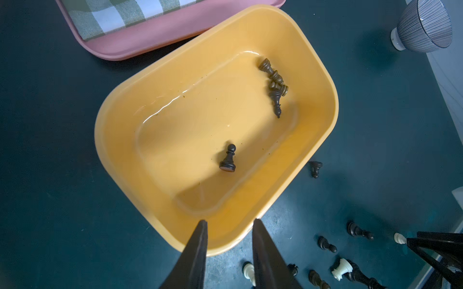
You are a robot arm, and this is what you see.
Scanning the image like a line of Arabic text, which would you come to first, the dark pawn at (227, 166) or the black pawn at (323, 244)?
the black pawn

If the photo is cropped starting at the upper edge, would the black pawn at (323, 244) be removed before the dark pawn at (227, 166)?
no

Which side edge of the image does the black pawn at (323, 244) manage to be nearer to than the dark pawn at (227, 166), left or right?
right

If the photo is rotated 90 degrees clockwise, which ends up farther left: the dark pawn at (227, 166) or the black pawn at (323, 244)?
the black pawn

